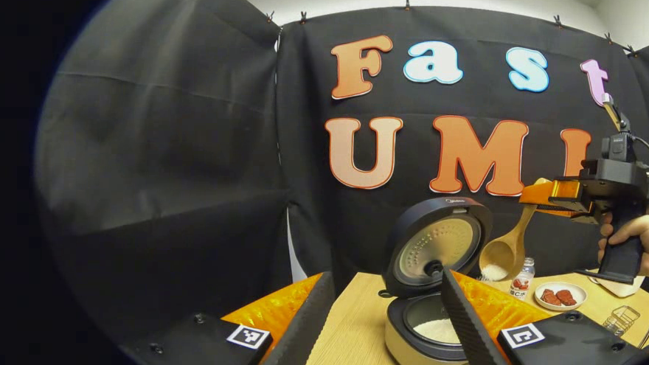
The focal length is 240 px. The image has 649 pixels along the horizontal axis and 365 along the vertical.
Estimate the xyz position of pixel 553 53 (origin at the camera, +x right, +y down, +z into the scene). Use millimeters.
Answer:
(903, -633, 476)

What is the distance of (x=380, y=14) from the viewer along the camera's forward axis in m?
0.789

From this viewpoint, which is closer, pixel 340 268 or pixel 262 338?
pixel 262 338

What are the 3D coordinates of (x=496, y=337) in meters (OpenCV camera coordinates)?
(0.062, 0.073, 0.055)

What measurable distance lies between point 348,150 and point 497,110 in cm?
59.8

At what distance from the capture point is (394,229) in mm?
370

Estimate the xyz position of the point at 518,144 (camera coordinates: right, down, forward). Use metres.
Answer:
(0.671, -0.154, 0.609)

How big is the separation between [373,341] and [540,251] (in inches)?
28.99

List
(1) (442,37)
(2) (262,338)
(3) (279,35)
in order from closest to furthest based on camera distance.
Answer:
1. (2) (262,338)
2. (1) (442,37)
3. (3) (279,35)

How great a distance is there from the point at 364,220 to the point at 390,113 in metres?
0.484

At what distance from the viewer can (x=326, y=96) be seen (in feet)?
3.042

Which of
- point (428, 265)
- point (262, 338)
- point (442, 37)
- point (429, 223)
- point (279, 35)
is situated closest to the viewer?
point (262, 338)

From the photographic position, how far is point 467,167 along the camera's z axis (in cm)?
69.9

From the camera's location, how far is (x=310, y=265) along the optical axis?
3.535ft

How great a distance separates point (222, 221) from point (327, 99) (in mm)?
667

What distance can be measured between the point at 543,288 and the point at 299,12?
177.9cm

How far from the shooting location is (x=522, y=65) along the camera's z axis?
56.1cm

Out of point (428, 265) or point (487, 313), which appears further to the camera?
point (428, 265)

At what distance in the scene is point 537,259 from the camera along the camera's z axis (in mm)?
592

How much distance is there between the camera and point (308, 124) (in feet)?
3.268

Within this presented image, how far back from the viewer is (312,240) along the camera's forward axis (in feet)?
3.494

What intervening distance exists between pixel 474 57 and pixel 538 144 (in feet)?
1.502

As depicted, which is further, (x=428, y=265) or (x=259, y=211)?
(x=259, y=211)
